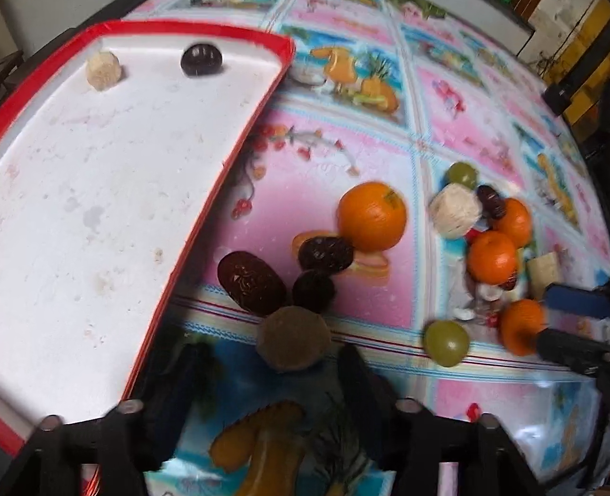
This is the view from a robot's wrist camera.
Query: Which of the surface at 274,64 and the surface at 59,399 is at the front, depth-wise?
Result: surface at 59,399
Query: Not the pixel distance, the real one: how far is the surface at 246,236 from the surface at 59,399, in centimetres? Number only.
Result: 13.0
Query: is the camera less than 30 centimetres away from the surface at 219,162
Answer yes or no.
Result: yes
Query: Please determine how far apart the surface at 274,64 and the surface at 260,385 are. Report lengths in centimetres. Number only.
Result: 22.5
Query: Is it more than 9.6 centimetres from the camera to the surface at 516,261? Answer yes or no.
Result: yes
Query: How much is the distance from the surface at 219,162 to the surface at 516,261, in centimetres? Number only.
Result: 19.0
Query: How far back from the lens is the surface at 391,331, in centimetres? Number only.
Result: 14.2
